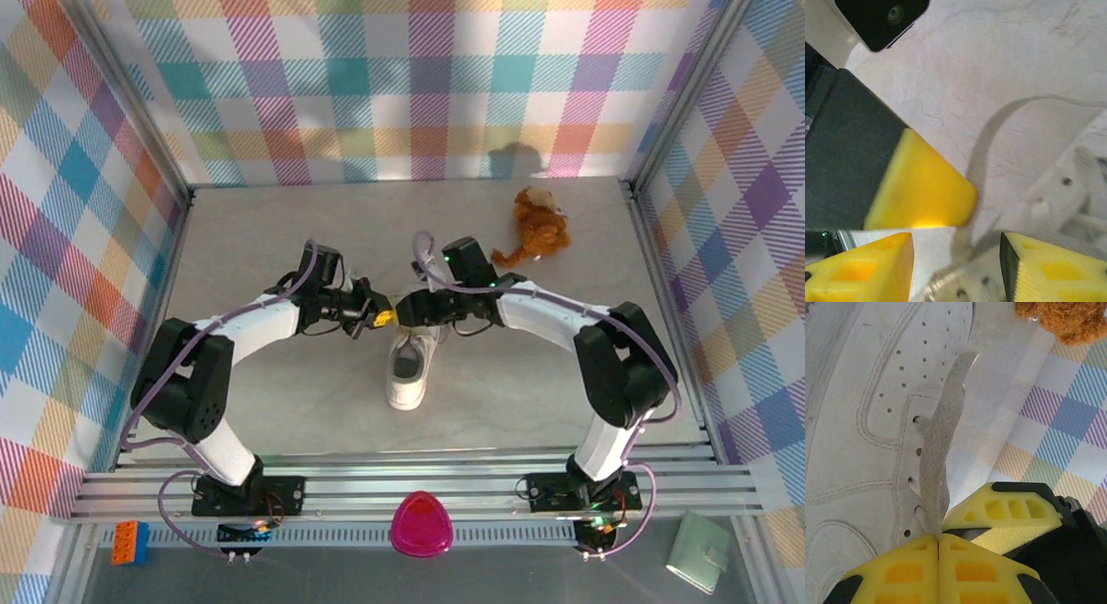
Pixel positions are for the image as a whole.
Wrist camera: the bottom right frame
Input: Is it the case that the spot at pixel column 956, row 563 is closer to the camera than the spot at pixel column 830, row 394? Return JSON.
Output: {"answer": true}
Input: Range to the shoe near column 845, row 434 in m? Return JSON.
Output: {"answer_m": 0.110}
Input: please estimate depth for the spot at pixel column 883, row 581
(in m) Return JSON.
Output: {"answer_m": 0.061}
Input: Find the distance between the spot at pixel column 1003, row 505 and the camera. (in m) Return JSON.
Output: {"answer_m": 0.122}
